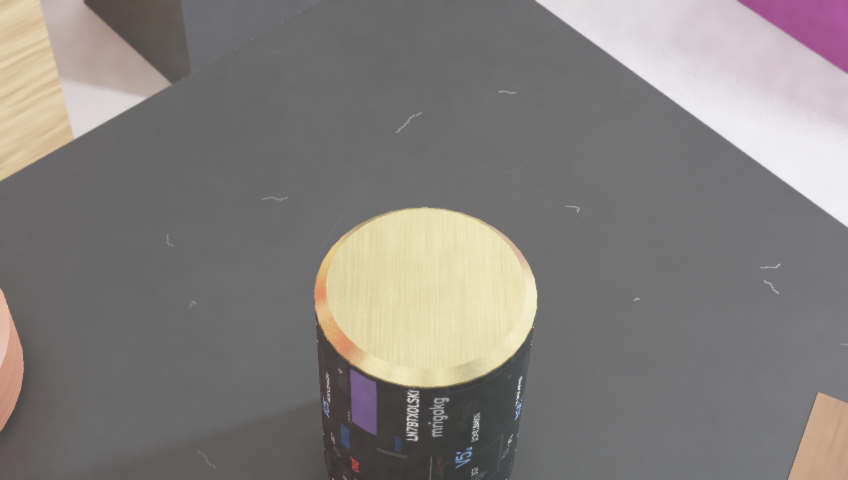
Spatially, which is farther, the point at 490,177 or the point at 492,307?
the point at 490,177

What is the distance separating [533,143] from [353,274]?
211 mm

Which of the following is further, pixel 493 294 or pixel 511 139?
pixel 511 139

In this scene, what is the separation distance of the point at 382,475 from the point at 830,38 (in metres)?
1.547

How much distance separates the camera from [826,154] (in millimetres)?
1806

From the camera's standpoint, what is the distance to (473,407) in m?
0.456

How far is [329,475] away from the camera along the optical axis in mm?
530

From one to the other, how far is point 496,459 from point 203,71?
27.3 centimetres

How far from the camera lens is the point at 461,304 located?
0.455m

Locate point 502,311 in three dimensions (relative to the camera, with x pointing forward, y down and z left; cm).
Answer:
(45.4, 2.3, -2.6)

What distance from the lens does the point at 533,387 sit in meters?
0.566

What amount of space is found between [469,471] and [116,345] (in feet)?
0.558

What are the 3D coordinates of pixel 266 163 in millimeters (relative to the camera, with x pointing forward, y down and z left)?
(639, -35, 72)

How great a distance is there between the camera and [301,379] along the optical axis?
56.6 centimetres

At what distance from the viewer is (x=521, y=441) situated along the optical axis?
0.550 m

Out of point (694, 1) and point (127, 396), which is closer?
point (127, 396)

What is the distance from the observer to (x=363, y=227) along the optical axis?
1.557 ft

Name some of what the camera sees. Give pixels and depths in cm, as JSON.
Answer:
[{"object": "can", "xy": [423, 348], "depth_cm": 44.4}]
